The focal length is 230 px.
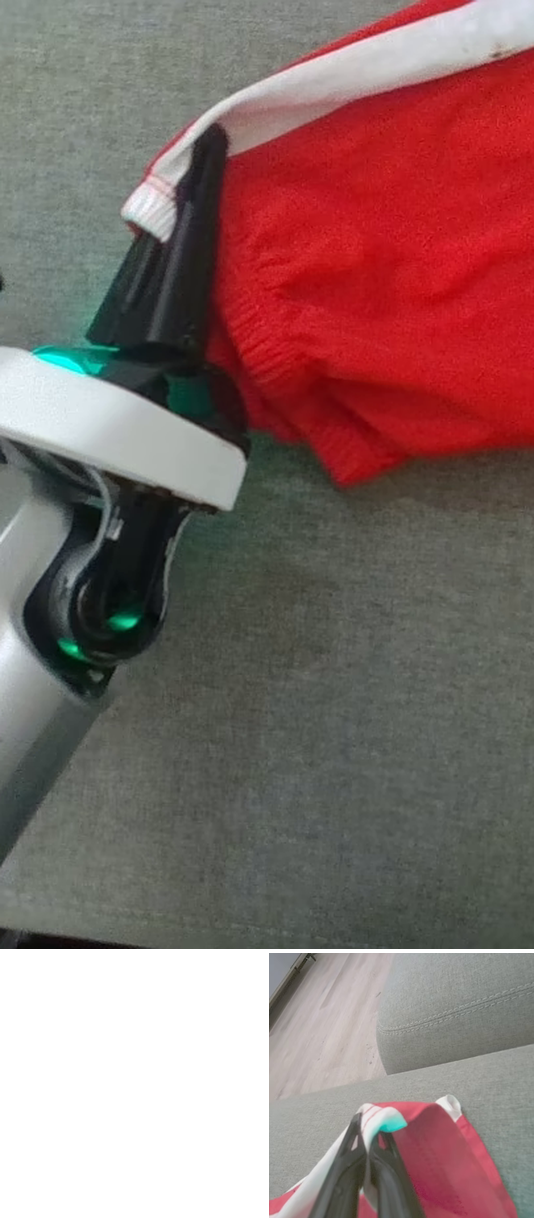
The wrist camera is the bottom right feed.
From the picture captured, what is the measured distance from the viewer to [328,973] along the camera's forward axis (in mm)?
1993

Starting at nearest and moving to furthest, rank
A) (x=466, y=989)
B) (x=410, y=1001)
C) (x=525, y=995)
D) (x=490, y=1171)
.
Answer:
(x=490, y=1171), (x=525, y=995), (x=466, y=989), (x=410, y=1001)

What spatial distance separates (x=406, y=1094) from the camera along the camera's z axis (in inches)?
7.89

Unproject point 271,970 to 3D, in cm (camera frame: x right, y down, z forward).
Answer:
(-122.6, -109.5, 211.3)

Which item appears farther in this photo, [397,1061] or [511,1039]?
[397,1061]

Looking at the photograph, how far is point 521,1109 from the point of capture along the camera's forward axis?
0.141 m

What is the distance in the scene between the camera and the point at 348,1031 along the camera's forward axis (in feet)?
3.864

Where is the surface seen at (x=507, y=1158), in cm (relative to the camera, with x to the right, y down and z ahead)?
(5.3, 3.7, 12.4)

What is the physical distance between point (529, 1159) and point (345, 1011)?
136.4 cm

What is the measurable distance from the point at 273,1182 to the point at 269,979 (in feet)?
8.004

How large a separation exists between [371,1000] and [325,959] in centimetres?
150.6

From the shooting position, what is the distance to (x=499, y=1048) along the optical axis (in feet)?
0.941

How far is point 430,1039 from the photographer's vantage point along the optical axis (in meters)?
0.315

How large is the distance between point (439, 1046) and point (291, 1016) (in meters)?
1.982

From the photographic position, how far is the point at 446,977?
306mm

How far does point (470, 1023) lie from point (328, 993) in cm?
165.0

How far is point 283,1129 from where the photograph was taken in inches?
10.58

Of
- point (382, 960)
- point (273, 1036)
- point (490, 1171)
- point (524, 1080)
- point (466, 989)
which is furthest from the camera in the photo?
point (273, 1036)

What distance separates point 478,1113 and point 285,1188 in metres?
0.170

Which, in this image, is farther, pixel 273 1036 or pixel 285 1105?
pixel 273 1036

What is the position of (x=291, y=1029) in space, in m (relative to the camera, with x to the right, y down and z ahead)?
(-0.844, -0.437, 1.728)

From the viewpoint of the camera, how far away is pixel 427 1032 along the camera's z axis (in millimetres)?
313

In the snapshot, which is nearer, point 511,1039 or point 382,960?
point 511,1039
